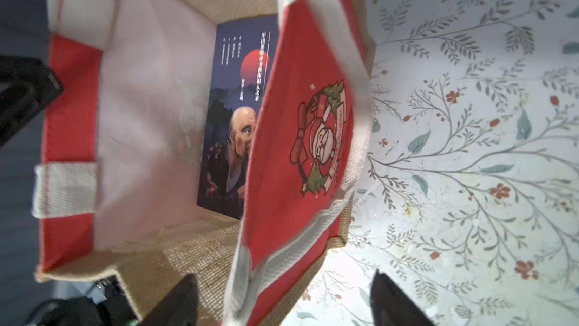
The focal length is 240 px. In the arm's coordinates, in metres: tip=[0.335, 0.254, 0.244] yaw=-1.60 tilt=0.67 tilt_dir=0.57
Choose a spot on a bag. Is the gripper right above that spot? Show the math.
Bag: at (122, 180)
Going straight down, the gripper lands at: (364, 210)
Gap right in the picture ≈ -0.208 m
Gap up in the picture ≈ 0.036 m
Picture right, in the arm's axes = (cos(yaw), sin(yaw)) = (cos(-1.60), sin(-1.60)) = (-0.029, -1.000)
Picture up, in the arm's axes = (-sin(yaw), cos(yaw)) = (1.000, -0.029)
Move = gap right × picture right + gap up × picture up = -0.208 × (-0.029, -1.000) + 0.036 × (1.000, -0.029) = (0.042, 0.207) m
Target = tip + move = (0.335, 0.254) + (0.042, 0.207) = (0.377, 0.461) m
Length of the move = √(0.042² + 0.207²) = 0.211 m
Lined up (within 0.02 m)? 0.211 ≥ 0.02, so no
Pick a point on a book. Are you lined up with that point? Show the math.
Book: at (246, 44)
Going straight down, the gripper lands at: (364, 210)
Gap right in the picture ≈ -0.114 m
Gap up in the picture ≈ 0.181 m
Picture right, in the arm's axes = (cos(yaw), sin(yaw)) = (cos(-1.60), sin(-1.60)) = (-0.029, -1.000)
Picture up, in the arm's axes = (-sin(yaw), cos(yaw)) = (1.000, -0.029)
Move = gap right × picture right + gap up × picture up = -0.114 × (-0.029, -1.000) + 0.181 × (1.000, -0.029) = (0.184, 0.109) m
Target = tip + move = (0.335, 0.254) + (0.184, 0.109) = (0.519, 0.363) m
Length of the move = √(0.184² + 0.109²) = 0.214 m
Lined up (within 0.02 m)? 0.214 ≥ 0.02, so no
